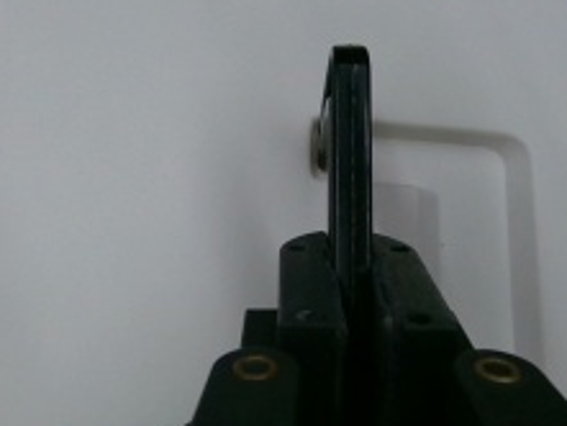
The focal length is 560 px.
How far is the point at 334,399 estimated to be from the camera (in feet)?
0.255

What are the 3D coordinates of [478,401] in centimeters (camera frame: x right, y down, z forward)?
(2.3, 2.2, 6.5)

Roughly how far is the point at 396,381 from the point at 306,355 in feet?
0.042

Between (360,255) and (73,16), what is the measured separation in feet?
0.488

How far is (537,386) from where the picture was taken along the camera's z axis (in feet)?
0.221

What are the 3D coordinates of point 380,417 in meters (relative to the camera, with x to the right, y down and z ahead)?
(0.014, 0.030, 0.079)

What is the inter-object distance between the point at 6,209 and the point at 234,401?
0.441 ft

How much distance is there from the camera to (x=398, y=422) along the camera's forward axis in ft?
0.252

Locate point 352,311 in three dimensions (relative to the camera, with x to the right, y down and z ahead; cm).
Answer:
(1.2, 1.7, 9.2)

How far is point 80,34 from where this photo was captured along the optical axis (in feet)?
0.627

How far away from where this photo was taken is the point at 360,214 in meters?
0.097

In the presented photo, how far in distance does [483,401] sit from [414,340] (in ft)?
0.042

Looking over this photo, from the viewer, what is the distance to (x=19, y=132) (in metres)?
0.179

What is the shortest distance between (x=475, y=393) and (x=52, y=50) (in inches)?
6.93

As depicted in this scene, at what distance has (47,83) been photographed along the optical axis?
7.29 inches

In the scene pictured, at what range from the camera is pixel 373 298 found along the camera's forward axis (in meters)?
0.089

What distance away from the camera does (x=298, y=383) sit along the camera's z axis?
0.225 feet

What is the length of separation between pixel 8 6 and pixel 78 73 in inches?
1.38
